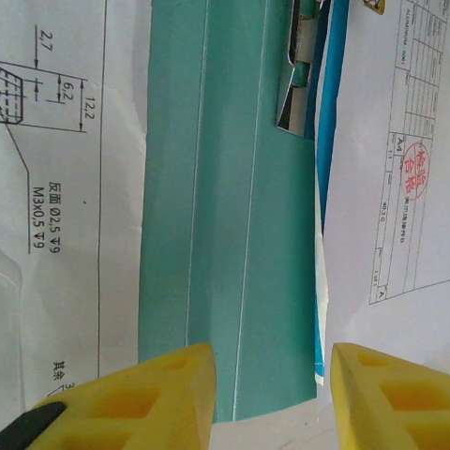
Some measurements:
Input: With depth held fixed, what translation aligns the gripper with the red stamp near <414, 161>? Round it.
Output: Go 6 cm right and 3 cm up.
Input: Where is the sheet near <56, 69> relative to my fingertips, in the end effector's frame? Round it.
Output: Move 5 cm left, 7 cm up and 3 cm forward.
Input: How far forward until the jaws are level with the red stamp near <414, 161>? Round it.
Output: It's 9 cm.
